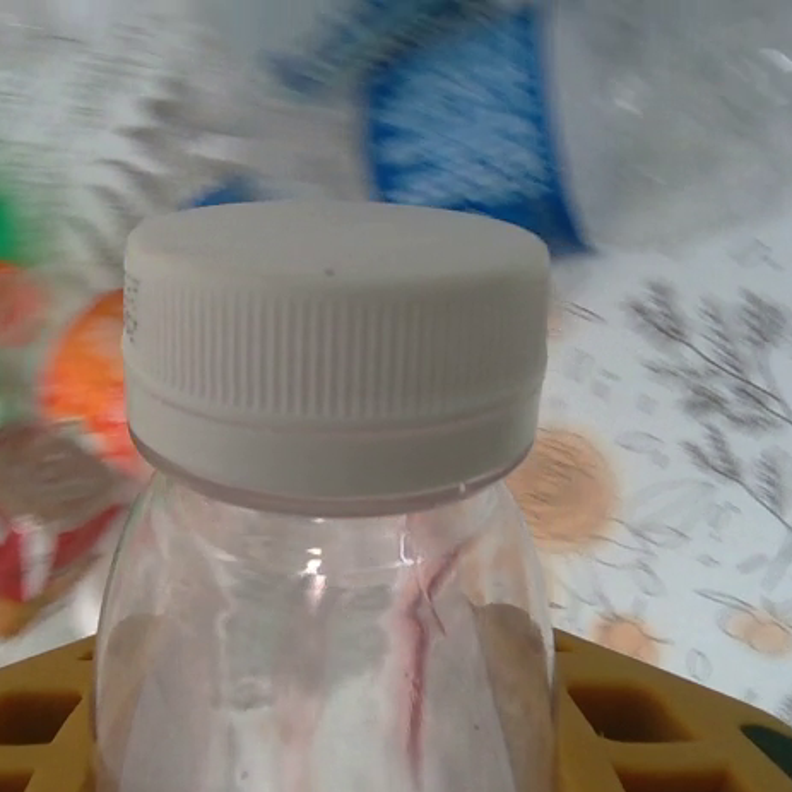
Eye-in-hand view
Hey, is the bottle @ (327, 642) more than 20 mm away from the gripper's fingertips if you measure in a straight line?
yep
To place the white cap @ (327, 351) at the bottle, would a person move it down or up in the picture?
down
